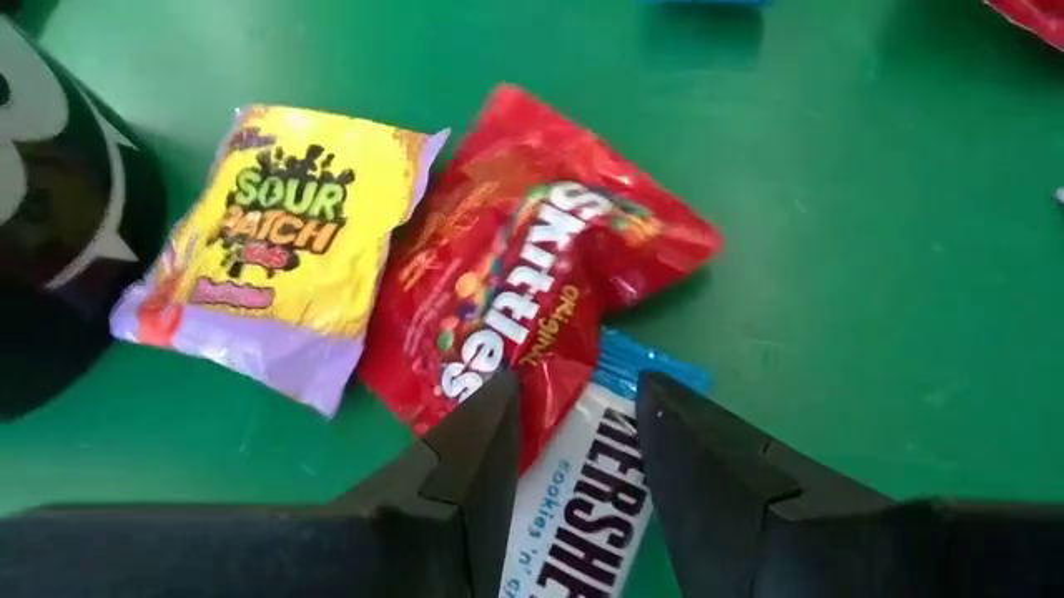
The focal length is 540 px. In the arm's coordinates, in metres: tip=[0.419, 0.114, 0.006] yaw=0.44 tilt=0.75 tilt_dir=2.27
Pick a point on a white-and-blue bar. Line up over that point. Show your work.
White-and-blue bar: pixel (574, 497)
Spot straight below the gripper: (591, 404)
Offset right in the image ≈ -0.004 m
Offset up in the image ≈ -0.019 m
Image right, in the arm's axes = (cos(yaw), sin(yaw)) = (cos(0.44), sin(0.44)) = (0.905, 0.426)
Image up, in the arm's axes = (-sin(yaw), cos(yaw)) = (-0.426, 0.905)
Move = offset right × image right + offset up × image up = -0.004 × (0.905, 0.426) + (-0.019) × (-0.426, 0.905) = (0.004, -0.019) m
New position = tip + move = (0.419, 0.114) + (0.004, -0.019) = (0.423, 0.095) m
Distance to move = √(0.004² + (-0.019)²) = 0.019 m
Lined up before the move (within 0.02 m)? 0.019 < 0.02, so yes
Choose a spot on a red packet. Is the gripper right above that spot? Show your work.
Red packet: pixel (516, 284)
Spot straight below the gripper: (591, 404)
Offset right in the image ≈ -0.014 m
Offset up in the image ≈ 0.026 m
Image right, in the arm's axes = (cos(yaw), sin(yaw)) = (cos(0.44), sin(0.44)) = (0.905, 0.426)
Image up, in the arm's axes = (-sin(yaw), cos(yaw)) = (-0.426, 0.905)
Move = offset right × image right + offset up × image up = -0.014 × (0.905, 0.426) + 0.026 × (-0.426, 0.905) = (-0.024, 0.018) m
New position = tip + move = (0.419, 0.114) + (-0.024, 0.018) = (0.395, 0.132) m
Distance to move = √((-0.024)² + 0.018²) = 0.030 m
Lined up (within 0.02 m)? 0.030 ≥ 0.02, so no
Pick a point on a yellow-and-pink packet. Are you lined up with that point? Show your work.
Yellow-and-pink packet: pixel (283, 233)
Spot straight below the gripper: (591, 404)
Offset right in the image ≈ -0.079 m
Offset up in the image ≈ 0.048 m
Image right, in the arm's axes = (cos(yaw), sin(yaw)) = (cos(0.44), sin(0.44)) = (0.905, 0.426)
Image up, in the arm's axes = (-sin(yaw), cos(yaw)) = (-0.426, 0.905)
Move = offset right × image right + offset up × image up = -0.079 × (0.905, 0.426) + 0.048 × (-0.426, 0.905) = (-0.092, 0.010) m
New position = tip + move = (0.419, 0.114) + (-0.092, 0.010) = (0.327, 0.124) m
Distance to move = √((-0.092)² + 0.010²) = 0.093 m
Lined up (within 0.02 m)? 0.093 ≥ 0.02, so no
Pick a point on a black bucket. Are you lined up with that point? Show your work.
Black bucket: pixel (50, 233)
Spot straight below the gripper: (591, 404)
Offset right in the image ≈ -0.123 m
Offset up in the image ≈ 0.040 m
Image right, in the arm's axes = (cos(yaw), sin(yaw)) = (cos(0.44), sin(0.44)) = (0.905, 0.426)
Image up, in the arm's axes = (-sin(yaw), cos(yaw)) = (-0.426, 0.905)
Move = offset right × image right + offset up × image up = -0.123 × (0.905, 0.426) + 0.040 × (-0.426, 0.905) = (-0.128, -0.016) m
New position = tip + move = (0.419, 0.114) + (-0.128, -0.016) = (0.291, 0.098) m
Distance to move = √((-0.128)² + (-0.016)²) = 0.129 m
Lined up (within 0.02 m)? 0.129 ≥ 0.02, so no
